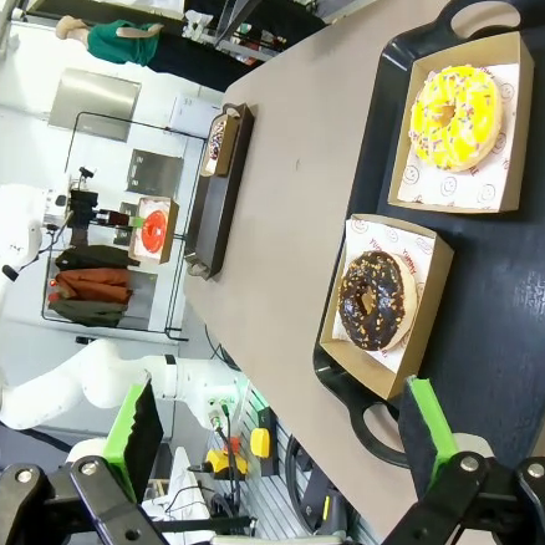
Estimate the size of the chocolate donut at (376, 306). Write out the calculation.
Actual size ≈ 8.9 cm
Opposite edges: (377, 251), (377, 350)
Apparent size = 350 - 251 = 99 px
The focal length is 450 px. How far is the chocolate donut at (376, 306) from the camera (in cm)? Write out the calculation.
Distance from the camera = focal length * actual size / apparent size = 450 * 8.9 / 99 = 40.5 cm
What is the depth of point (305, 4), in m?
2.782
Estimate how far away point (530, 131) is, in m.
0.295
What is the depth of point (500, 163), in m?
0.311
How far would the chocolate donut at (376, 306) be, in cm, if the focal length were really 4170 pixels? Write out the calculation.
Distance from the camera = focal length * actual size / apparent size = 4170 * 8.9 / 99 = 374.9 cm
